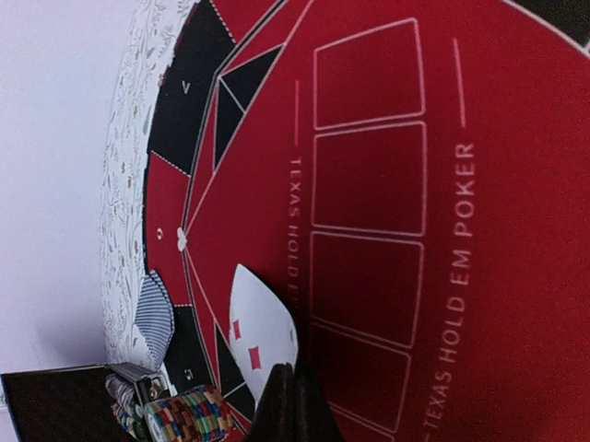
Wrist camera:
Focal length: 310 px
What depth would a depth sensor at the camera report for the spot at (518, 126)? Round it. Close to 0.07m.
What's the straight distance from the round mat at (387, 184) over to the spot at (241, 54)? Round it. My estimate is 0.11m.
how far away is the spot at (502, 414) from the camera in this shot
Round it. Approximately 0.07m.
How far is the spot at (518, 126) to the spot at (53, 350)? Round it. Straight line: 0.75m.
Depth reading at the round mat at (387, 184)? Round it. Around 0.10m.
